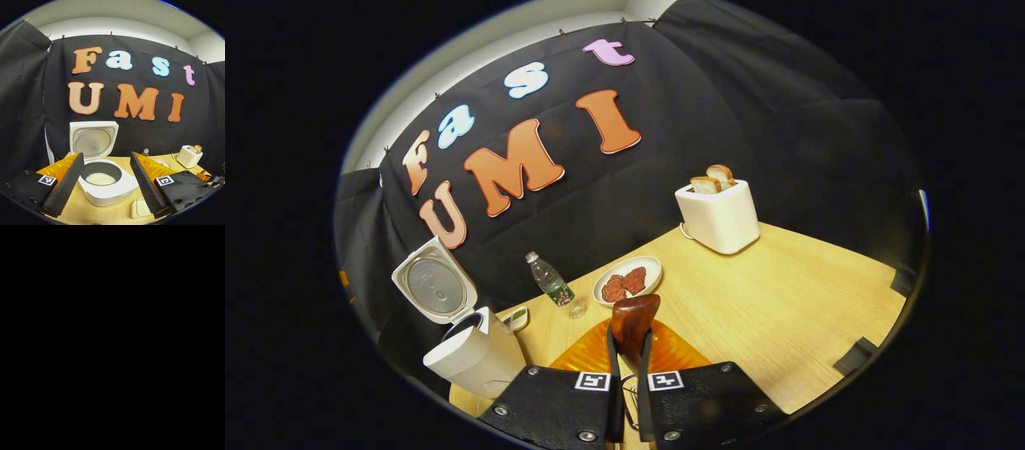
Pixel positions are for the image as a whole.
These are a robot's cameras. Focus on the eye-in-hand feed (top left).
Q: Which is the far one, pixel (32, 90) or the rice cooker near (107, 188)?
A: The farther one is pixel (32, 90).
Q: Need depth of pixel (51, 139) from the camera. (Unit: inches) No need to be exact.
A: Its depth is about 34 in.
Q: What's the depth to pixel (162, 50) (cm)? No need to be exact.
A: It's about 75 cm away.
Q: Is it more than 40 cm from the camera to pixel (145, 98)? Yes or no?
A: yes
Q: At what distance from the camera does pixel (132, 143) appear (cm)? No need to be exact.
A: Pixel (132, 143) sits about 85 cm away.
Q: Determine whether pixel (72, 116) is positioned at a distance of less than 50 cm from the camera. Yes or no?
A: no
